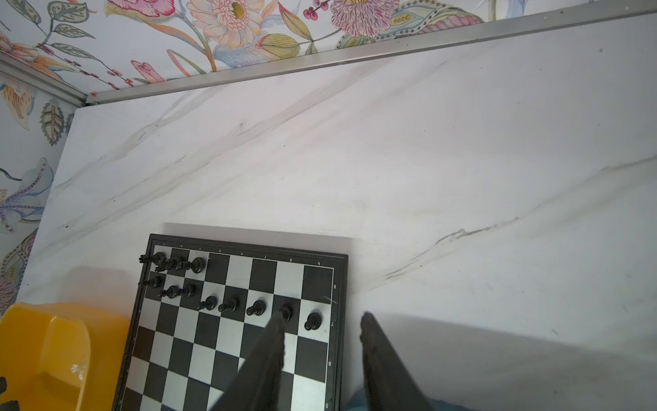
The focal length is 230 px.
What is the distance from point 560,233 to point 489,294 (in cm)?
8.3

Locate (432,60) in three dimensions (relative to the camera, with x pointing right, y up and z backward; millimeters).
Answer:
(143, 159, -292)

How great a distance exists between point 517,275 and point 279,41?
428 mm

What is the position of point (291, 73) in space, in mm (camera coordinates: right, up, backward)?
(-45, 179, -363)

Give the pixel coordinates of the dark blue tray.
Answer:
(357, 400)

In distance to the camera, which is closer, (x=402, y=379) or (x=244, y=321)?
(x=402, y=379)

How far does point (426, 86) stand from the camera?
287 millimetres

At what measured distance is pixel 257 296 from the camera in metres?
0.280

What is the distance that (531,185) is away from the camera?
23.0cm

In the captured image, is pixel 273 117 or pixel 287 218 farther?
pixel 273 117

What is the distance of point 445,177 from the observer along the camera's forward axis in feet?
0.846

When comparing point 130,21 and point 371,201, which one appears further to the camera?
point 130,21

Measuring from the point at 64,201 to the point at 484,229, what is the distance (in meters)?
0.766

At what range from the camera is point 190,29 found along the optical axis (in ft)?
1.230

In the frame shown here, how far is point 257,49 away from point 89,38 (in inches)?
12.37

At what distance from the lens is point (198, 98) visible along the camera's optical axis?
0.424 meters

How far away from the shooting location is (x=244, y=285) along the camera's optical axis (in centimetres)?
28.8

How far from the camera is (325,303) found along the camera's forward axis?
0.826 feet
